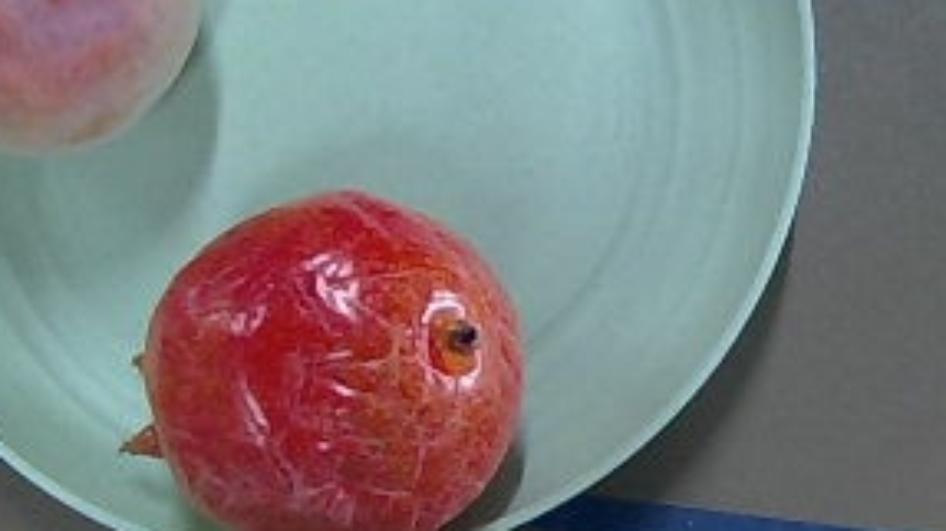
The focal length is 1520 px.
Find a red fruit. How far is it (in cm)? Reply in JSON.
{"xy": [327, 361], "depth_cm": 30.4}
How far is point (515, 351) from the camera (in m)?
0.334
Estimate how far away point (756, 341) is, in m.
0.378
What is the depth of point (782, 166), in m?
0.356
